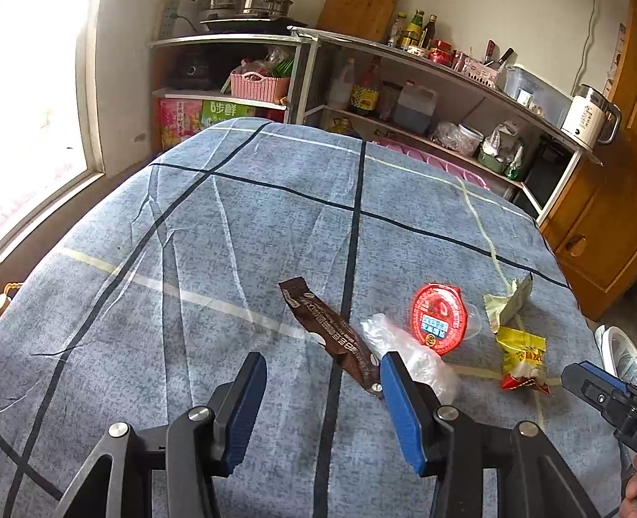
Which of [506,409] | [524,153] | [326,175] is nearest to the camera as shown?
[506,409]

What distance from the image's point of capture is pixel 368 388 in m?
0.15

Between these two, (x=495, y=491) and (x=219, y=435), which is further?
(x=495, y=491)

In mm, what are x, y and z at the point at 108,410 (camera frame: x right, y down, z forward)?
(-113, 77, 105)

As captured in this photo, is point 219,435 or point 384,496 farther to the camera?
point 384,496

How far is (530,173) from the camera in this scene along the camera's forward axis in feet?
3.43

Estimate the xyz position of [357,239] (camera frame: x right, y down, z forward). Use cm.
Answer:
(3.5, -1.7, 25.2)

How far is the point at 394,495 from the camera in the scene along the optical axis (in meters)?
0.10

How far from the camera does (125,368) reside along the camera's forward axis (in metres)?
0.13

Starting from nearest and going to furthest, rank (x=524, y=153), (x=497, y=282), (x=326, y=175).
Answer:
(x=497, y=282)
(x=326, y=175)
(x=524, y=153)

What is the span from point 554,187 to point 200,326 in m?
1.35

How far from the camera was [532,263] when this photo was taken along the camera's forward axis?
0.30 m

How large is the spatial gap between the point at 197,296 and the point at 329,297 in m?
0.09

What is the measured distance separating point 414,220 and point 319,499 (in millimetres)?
281

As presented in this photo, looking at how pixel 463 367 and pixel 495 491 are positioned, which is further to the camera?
pixel 463 367

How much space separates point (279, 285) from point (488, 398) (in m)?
0.17

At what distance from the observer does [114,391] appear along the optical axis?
11.4cm

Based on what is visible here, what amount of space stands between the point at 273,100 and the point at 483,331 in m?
1.01

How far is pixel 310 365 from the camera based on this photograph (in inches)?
6.25

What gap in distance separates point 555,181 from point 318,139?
113.6cm

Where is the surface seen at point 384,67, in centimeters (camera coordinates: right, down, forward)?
(28.0, -85.3, 103.2)

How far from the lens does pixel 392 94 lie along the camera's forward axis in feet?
3.52

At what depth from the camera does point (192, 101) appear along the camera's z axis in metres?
1.03
